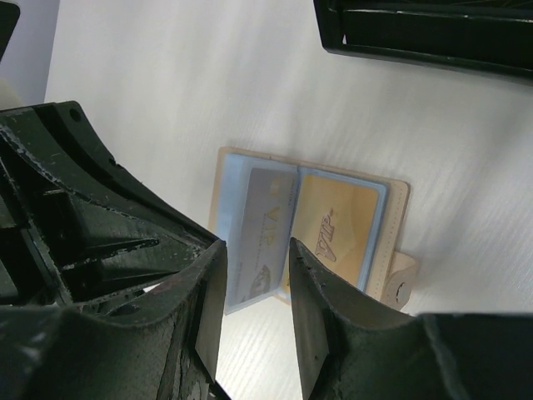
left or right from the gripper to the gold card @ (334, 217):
right
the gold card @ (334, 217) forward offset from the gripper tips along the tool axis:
1.9 in
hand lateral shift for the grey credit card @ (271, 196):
right 0.3 in
